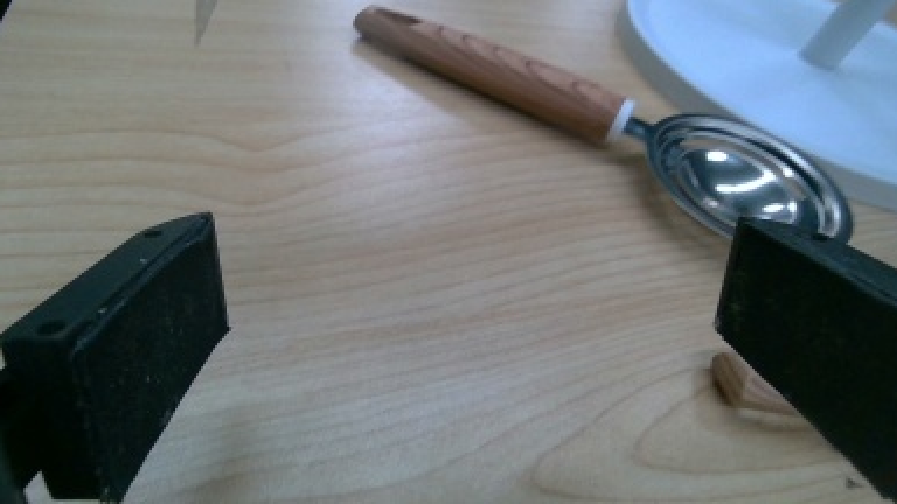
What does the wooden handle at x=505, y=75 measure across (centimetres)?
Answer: It's about 1.9 centimetres across.
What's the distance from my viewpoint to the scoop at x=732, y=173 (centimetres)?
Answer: Depth: 18.6 centimetres.
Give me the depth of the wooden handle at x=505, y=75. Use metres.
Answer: About 0.199 metres.
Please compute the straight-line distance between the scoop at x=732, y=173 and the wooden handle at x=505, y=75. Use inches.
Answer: Roughly 3.6 inches in a straight line.
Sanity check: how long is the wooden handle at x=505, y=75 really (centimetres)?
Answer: Around 11.9 centimetres, longest side.
